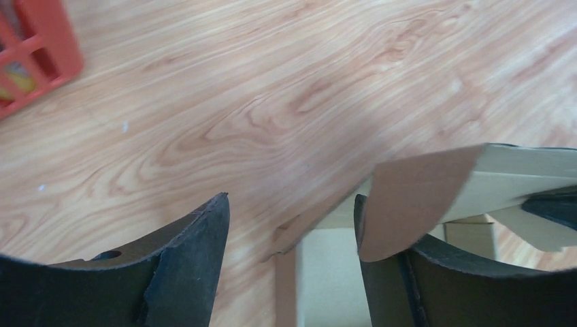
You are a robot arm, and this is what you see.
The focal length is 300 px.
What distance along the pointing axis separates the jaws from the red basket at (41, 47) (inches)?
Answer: 2.5 in.
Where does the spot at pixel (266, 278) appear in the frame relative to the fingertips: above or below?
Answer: Below.
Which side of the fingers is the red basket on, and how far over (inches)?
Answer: Left 5.2 in.
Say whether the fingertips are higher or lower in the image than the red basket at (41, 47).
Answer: Lower.
